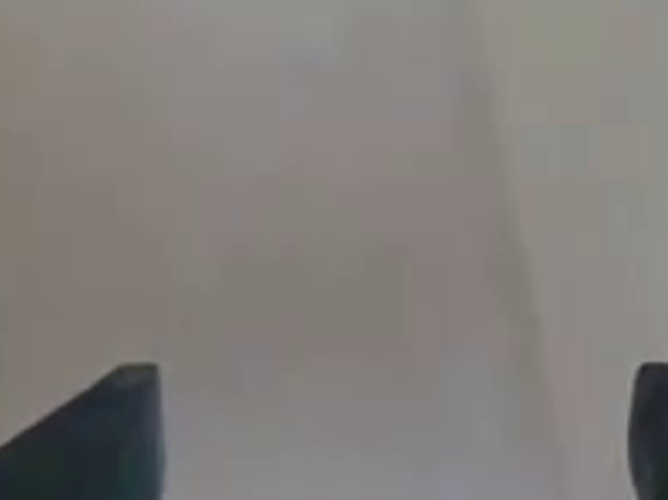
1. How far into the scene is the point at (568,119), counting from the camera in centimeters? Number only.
16.0
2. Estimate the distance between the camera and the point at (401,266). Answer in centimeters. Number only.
15.6
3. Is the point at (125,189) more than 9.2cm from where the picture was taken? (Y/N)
Y
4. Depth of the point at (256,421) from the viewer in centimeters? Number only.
15.3
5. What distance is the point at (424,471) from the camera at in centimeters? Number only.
16.1
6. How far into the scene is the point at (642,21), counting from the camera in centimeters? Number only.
16.1
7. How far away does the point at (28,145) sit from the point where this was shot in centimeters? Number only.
14.0
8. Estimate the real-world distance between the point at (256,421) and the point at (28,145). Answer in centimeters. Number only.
4.9
